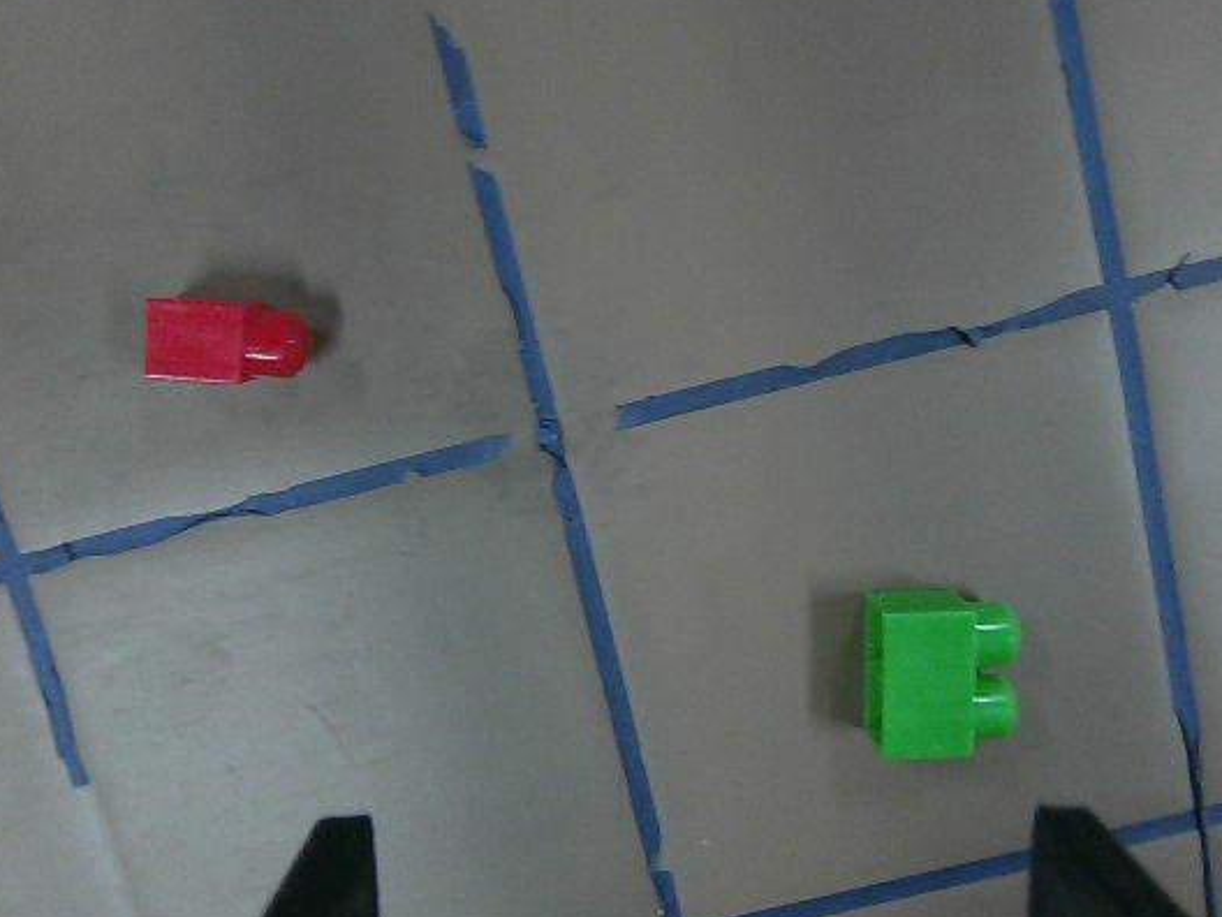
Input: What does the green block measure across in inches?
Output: Around 2.2 inches
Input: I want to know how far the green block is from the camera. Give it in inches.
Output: Around 17.0 inches
